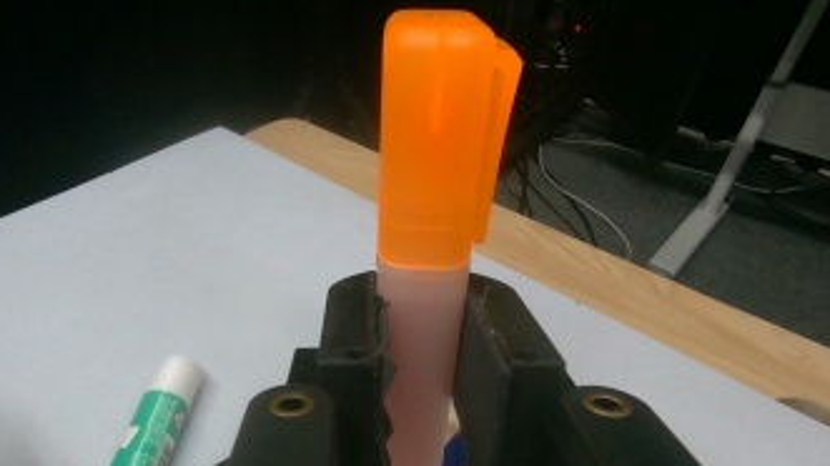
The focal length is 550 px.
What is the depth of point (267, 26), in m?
1.327
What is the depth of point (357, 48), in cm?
150.6
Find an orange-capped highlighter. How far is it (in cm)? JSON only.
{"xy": [457, 126], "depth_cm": 7.6}
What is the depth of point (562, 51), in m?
1.709
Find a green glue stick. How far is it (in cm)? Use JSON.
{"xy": [154, 432], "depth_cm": 27.1}
